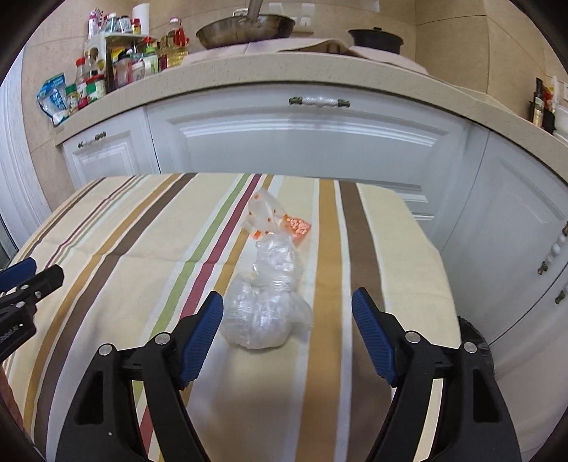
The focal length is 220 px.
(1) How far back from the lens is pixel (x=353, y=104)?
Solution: The camera is separated from pixel (x=353, y=104) by 0.367 metres.
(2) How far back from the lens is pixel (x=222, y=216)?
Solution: The camera is separated from pixel (x=222, y=216) by 0.266 metres.
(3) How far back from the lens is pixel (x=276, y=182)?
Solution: The camera is separated from pixel (x=276, y=182) by 0.335 metres.
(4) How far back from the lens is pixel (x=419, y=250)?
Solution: The camera is separated from pixel (x=419, y=250) by 0.218 metres.
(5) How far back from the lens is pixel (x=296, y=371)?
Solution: The camera is separated from pixel (x=296, y=371) by 0.130 metres.
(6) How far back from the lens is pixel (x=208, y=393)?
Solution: The camera is separated from pixel (x=208, y=393) by 0.114 metres.
